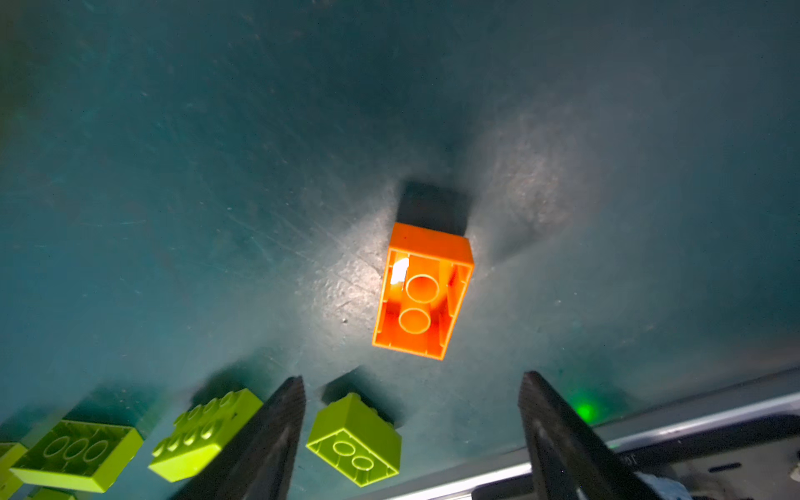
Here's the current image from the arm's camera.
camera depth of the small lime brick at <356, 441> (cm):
16.1
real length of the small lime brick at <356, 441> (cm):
5.6
